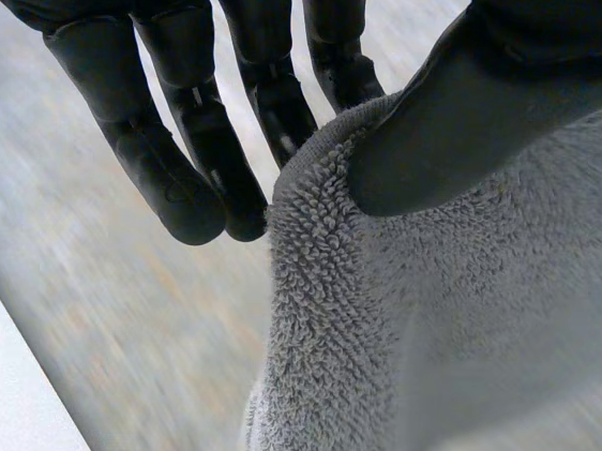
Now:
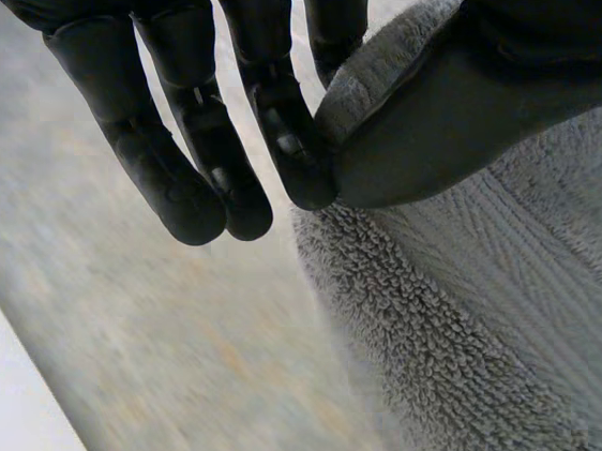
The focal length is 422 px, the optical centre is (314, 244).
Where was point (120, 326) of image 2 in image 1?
[67, 244]
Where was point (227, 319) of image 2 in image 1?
[166, 247]
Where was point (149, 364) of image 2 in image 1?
[92, 281]
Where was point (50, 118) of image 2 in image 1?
[6, 34]
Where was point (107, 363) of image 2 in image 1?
[53, 277]
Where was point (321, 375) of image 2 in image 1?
[243, 302]
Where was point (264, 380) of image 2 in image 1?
[193, 302]
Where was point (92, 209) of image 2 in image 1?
[46, 133]
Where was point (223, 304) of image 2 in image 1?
[163, 234]
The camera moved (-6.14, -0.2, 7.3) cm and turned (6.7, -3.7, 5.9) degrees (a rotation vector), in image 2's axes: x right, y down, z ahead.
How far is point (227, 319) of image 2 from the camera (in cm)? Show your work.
Same point in image 1: (166, 247)
Lens distortion: small
With the camera's turn undone = (166, 247) rotated by (-6.7, 3.7, -5.9) degrees = (198, 310)
Shift in x = 198 - 227 = -29 px
Pixels from centre = 198 - 314 = -116 px
Depth = (focal length * move right - pixels from centre * move ahead) / shift = (422 * (-6.14) - (-116) * 7.3) / (-29) = (-2591.08 - (-846.8)) / (-29) = -1744.28 / (-29) = 60.1 cm
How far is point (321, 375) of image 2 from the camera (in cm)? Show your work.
Same point in image 1: (243, 302)
Lens distortion: small
With the camera's turn undone = (243, 302) rotated by (-6.7, 3.7, -5.9) degrees = (278, 358)
Shift in x = 278 - 321 = -43 px
Pixels from centre = 278 - 314 = -36 px
Depth = (focal length * move right - pixels from centre * move ahead) / shift = (422 * (-6.14) - (-36) * 7.3) / (-43) = (-2591.08 - (-262.8)) / (-43) = -2328.28 / (-43) = 54.1 cm
